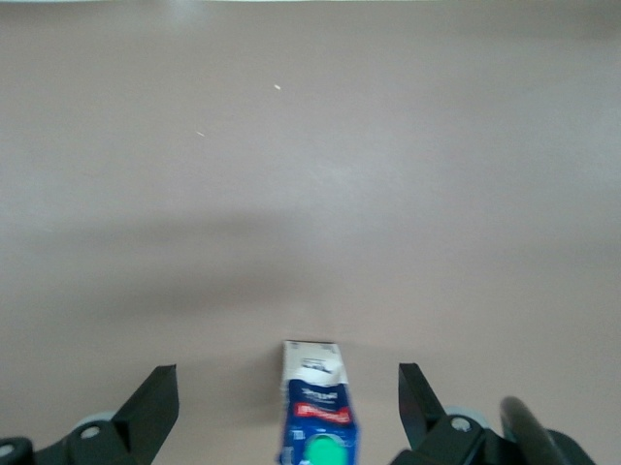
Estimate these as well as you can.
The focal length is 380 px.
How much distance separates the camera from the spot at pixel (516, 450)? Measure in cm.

9.9

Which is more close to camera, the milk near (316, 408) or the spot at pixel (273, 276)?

milk near (316, 408)

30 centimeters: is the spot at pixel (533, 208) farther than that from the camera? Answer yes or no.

Yes.

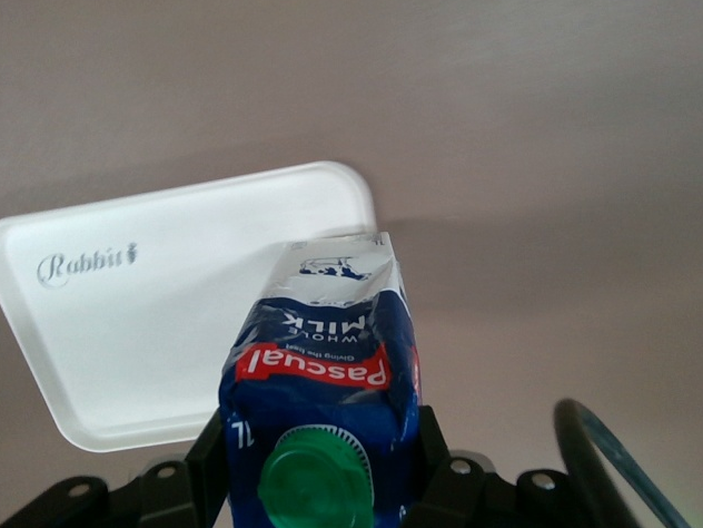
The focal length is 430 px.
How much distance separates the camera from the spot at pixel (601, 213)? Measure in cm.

33.5

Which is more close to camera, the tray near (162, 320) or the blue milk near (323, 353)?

blue milk

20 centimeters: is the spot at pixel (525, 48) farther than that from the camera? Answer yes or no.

Yes.

